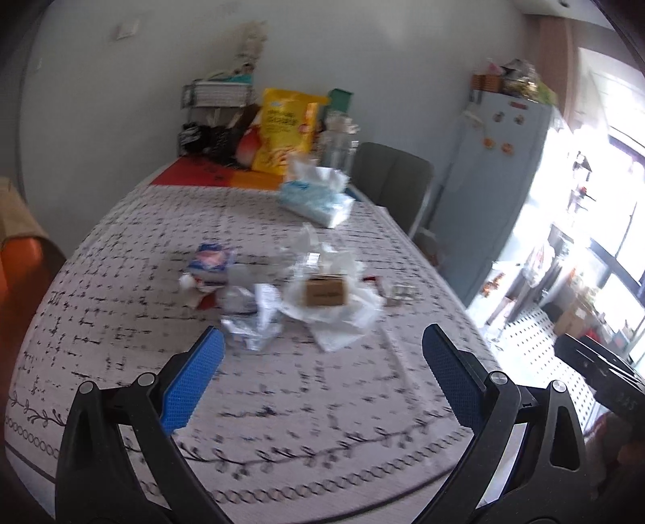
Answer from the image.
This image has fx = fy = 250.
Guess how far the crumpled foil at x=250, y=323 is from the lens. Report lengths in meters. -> I'd say 0.220 m.
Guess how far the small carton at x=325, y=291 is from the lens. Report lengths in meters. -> I'd say 0.265 m.
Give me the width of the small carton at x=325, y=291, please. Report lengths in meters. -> Approximately 0.047 m.
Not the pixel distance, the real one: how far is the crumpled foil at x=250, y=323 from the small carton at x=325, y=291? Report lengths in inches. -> 3.5 in or so.
